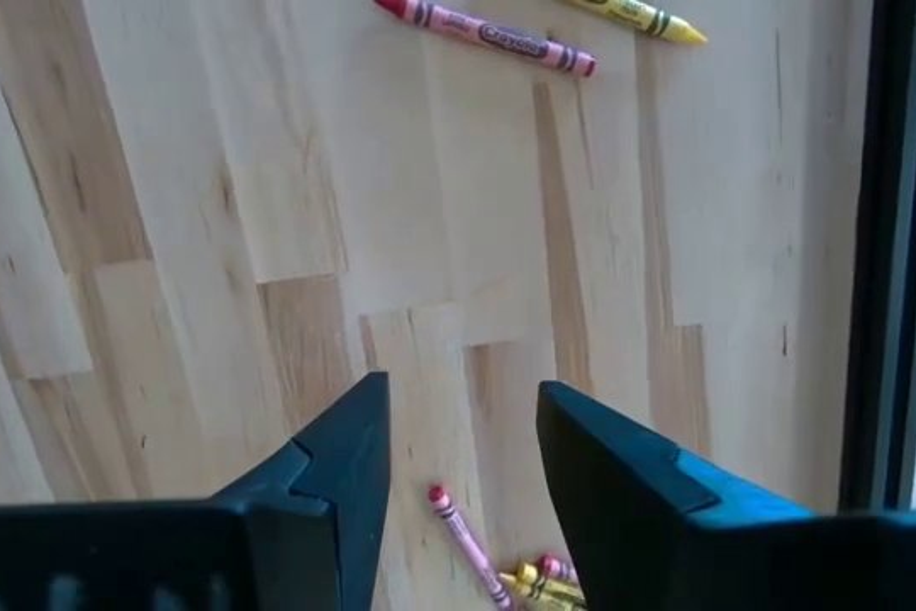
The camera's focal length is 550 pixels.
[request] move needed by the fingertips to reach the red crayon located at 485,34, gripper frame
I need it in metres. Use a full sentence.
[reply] 0.014 metres to the right, 0.081 metres up and 0.154 metres forward to get there.
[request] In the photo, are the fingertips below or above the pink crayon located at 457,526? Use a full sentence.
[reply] The fingertips appear above the pink crayon located at 457,526 in the photo.
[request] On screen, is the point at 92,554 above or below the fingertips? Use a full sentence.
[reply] The point at 92,554 appears below the fingertips in the photo.
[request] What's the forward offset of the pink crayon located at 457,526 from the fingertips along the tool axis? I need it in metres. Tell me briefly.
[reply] Approximately 0.135 metres.
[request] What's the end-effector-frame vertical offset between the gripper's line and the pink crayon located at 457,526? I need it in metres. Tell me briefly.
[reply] About 0.155 metres down.
